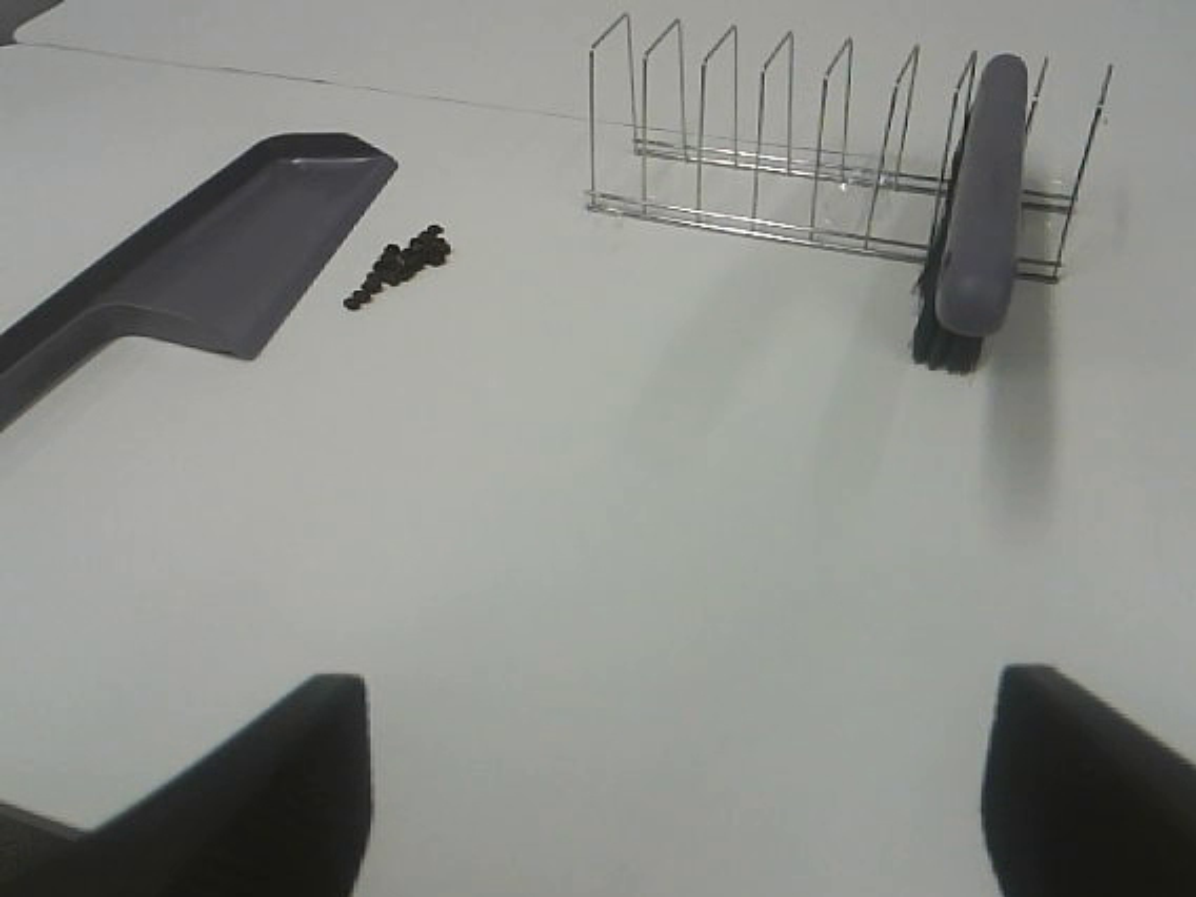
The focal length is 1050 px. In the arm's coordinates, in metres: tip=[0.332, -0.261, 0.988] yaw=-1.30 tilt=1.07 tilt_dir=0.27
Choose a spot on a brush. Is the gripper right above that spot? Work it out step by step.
Brush: at (973, 211)
Going straight down, the gripper lands: below the picture
Error right in the picture ≈ 0.130 m
Error up in the picture ≈ 0.306 m
Picture right, in the arm's axes = (cos(yaw), sin(yaw)) = (cos(-1.30), sin(-1.30)) = (0.267, -0.964)
Picture up, in the arm's axes = (-sin(yaw), cos(yaw)) = (0.964, 0.267)
Move = error right · picture right + error up · picture up = 0.130 · (0.267, -0.964) + 0.306 · (0.964, 0.267) = (0.330, -0.044) m
New position = tip + move = (0.332, -0.261) + (0.330, -0.044) = (0.662, -0.305) m
Length of the move = √(0.330² + (-0.044)²) = 0.333 m
Lined up (within 0.02 m)? 0.333 ≥ 0.02, so no
